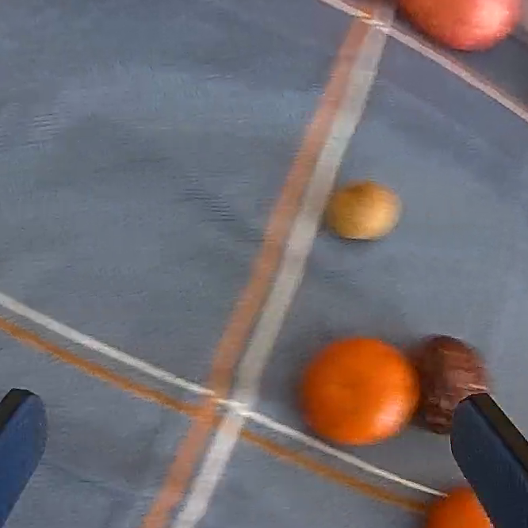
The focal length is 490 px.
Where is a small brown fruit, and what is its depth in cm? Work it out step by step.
Pixel: (361, 211)
Edge pixels: (361, 181), (361, 242)
Size in pixels = 242 - 181 = 61 px
True size ≈ 2.4 cm
Depth = focal length × true size / size in pixels = 490 × 2.4 / 61 = 19.3 cm
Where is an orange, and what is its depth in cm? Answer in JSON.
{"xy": [360, 391], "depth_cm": 14.6}
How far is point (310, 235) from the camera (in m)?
0.193
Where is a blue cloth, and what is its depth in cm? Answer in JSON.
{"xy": [78, 137], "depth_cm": 18.4}
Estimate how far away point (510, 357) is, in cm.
19.3
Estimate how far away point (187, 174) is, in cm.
18.9
